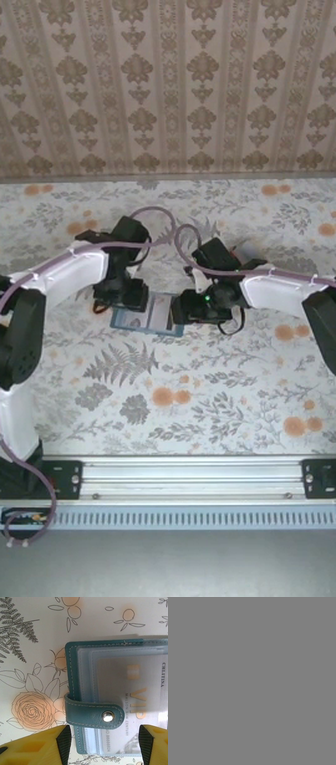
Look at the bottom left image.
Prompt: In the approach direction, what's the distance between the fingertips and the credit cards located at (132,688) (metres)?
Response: 0.020

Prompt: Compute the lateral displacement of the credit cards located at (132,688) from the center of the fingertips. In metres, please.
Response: 0.021 to the right

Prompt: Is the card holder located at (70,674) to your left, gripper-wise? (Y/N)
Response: Y.

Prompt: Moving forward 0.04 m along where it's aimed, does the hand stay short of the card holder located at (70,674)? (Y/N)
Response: N.

